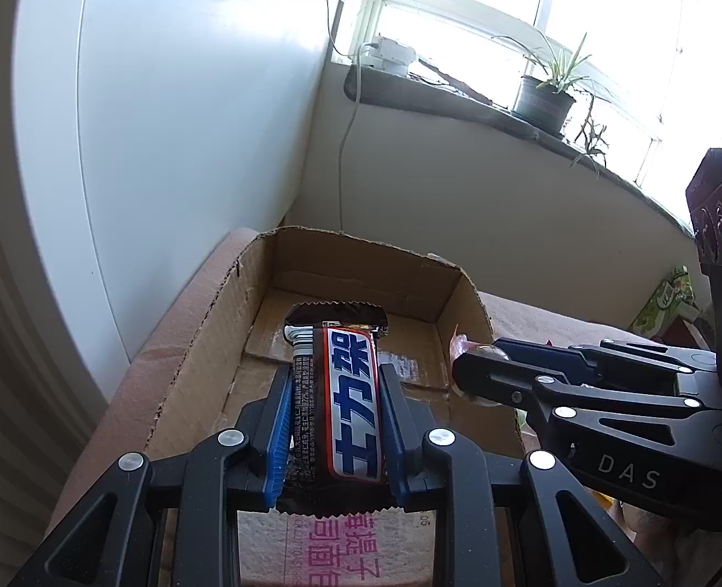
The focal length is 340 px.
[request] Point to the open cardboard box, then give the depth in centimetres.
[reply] [211, 329], 17.2 cm
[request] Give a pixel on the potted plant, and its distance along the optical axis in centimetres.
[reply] [545, 99], 59.2 cm
